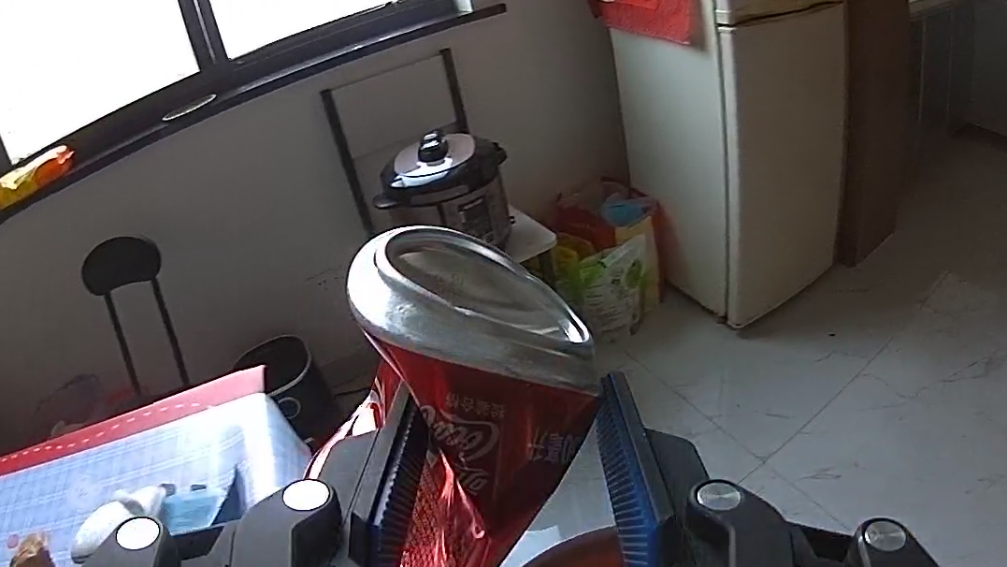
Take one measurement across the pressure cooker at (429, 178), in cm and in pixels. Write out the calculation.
Actual span ≈ 27.8 cm
Endpoints: (384, 168), (505, 195)
Span in pixels = √((505 − 384)² + (195 − 168)²) = 124 px
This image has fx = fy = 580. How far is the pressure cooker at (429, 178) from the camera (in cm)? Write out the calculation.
Distance from the camera = focal length × actual span ÷ span in pixels = 580 × 27.8 ÷ 124 = 130.0 cm
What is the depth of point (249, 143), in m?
1.327
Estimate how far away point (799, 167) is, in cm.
138.5
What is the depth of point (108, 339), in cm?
128.7
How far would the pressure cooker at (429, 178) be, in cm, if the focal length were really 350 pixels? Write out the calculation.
Distance from the camera = focal length × actual span ÷ span in pixels = 350 × 27.8 ÷ 124 = 78.5 cm
